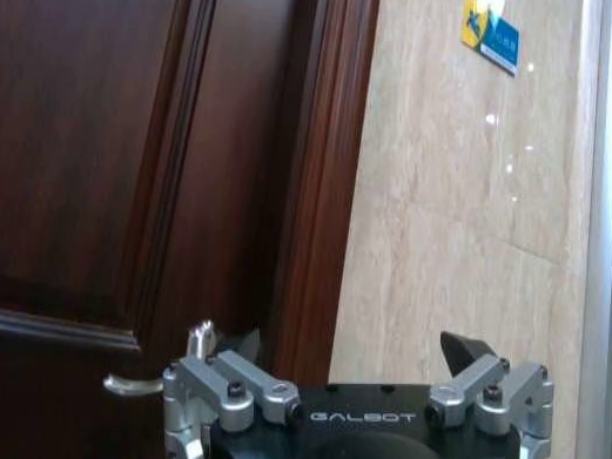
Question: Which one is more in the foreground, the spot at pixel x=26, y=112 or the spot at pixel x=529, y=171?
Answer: the spot at pixel x=26, y=112

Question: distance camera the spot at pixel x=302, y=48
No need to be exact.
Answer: 50 centimeters

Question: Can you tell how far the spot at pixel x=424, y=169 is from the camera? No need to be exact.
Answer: 51 centimeters

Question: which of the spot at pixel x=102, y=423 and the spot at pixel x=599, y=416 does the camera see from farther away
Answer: the spot at pixel x=599, y=416

